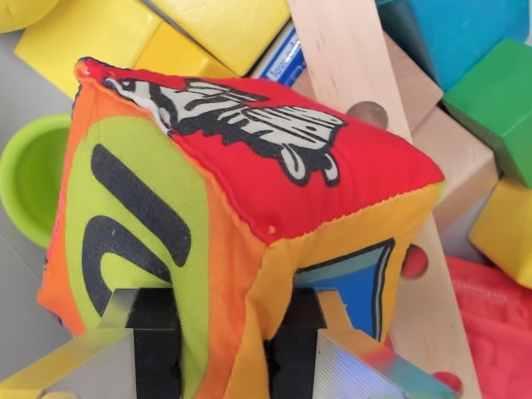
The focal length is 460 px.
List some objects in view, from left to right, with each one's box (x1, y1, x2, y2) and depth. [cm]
yellow wooden block: [134, 22, 236, 78], 16.8 cm
natural wooden block: [292, 34, 443, 131], 17.9 cm
natural wooden block: [413, 108, 498, 231], 18.5 cm
green block: [443, 40, 532, 188], 17.1 cm
red plastic object: [447, 256, 532, 399], 17.1 cm
yellow wooden block: [470, 178, 532, 289], 20.0 cm

